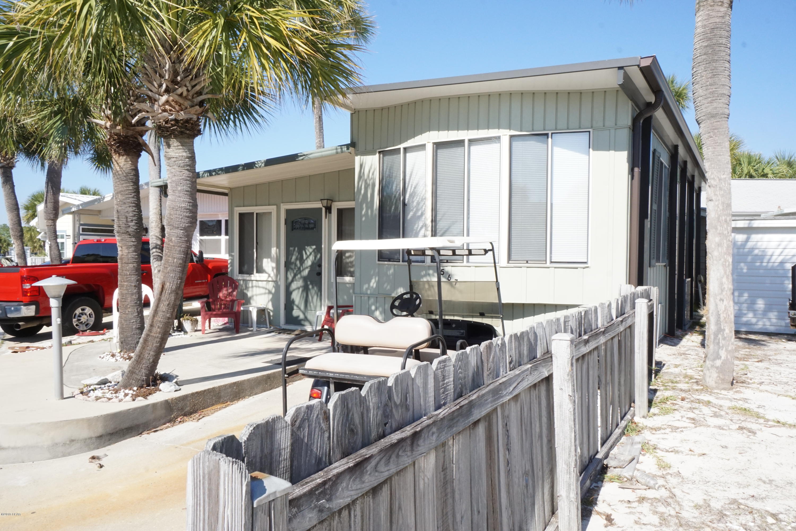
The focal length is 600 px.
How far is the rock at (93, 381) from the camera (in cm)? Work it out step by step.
Endpoints: (81, 381), (109, 380)
Actual size ≈ 26.9 cm
Apparent size = √((109 - 81)² + (381 - 380)²) = 28 px
Distance from the camera = focal length × actual size / apparent size = 600 × 26.9 / 28 = 576.4 cm
